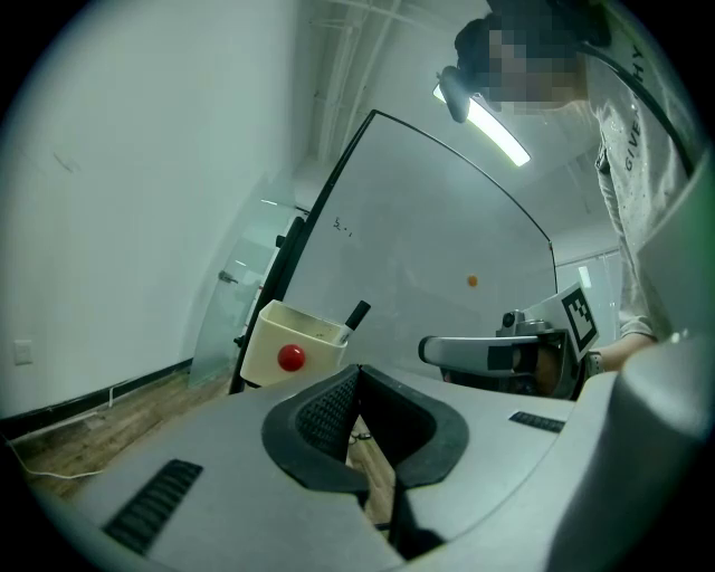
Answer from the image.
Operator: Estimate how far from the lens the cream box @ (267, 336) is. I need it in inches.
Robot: 7.5 inches
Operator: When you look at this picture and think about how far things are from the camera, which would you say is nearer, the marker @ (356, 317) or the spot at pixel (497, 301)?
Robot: the marker @ (356, 317)
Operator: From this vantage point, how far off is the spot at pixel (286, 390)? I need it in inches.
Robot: 2.7 inches
